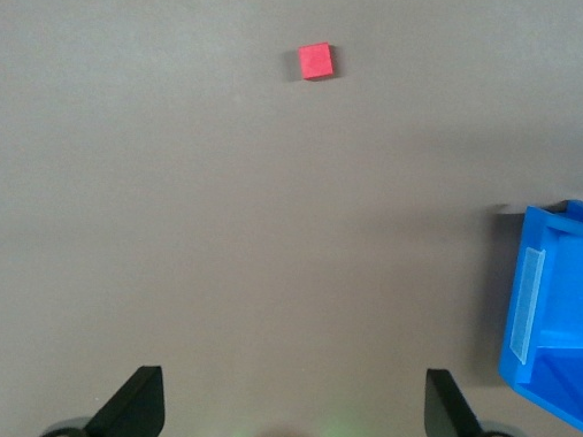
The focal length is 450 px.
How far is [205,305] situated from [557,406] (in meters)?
0.465

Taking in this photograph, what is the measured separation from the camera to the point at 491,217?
1.832ft

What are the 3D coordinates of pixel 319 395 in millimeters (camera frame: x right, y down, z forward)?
(41, 261, 651)

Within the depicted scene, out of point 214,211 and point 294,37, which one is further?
point 214,211

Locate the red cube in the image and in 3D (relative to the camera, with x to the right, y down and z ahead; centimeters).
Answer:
(316, 61), at (2.9, -17.8, 50.8)

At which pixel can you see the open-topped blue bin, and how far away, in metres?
[527,306], 0.524 metres

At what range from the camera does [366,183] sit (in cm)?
56.5

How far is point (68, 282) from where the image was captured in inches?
25.28

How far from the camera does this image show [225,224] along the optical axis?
1.958 ft

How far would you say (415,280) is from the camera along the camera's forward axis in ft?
1.936

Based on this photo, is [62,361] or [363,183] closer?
[363,183]

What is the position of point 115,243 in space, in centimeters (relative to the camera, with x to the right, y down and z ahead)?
(-23.7, 3.4, 61.9)

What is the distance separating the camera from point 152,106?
566 millimetres

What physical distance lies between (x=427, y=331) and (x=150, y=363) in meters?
0.404

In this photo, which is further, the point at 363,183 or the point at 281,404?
the point at 281,404

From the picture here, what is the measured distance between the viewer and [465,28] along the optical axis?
0.506m

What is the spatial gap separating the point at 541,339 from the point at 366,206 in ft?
1.039

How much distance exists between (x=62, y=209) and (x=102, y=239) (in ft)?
0.211

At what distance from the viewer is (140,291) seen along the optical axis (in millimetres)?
634
